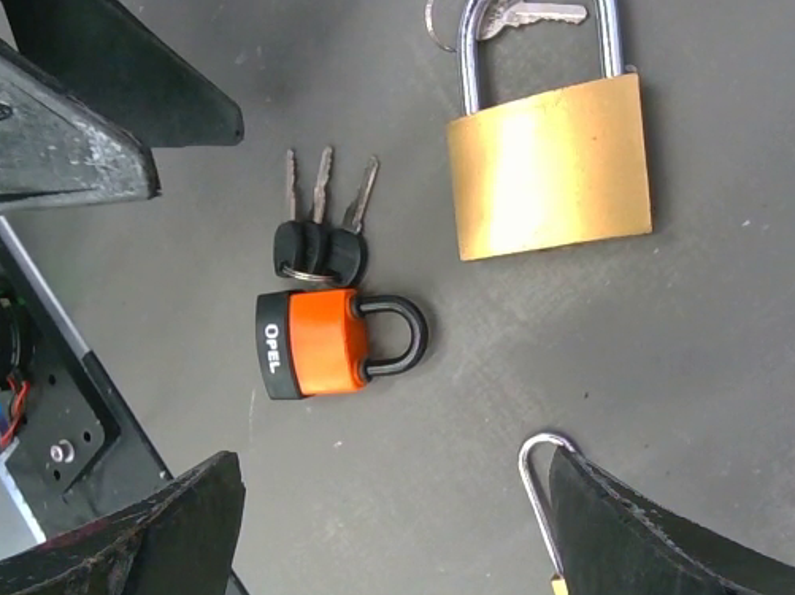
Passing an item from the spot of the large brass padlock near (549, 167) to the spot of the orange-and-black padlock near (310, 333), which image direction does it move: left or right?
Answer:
Left
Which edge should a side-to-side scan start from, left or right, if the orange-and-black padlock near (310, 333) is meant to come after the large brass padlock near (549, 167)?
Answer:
Right
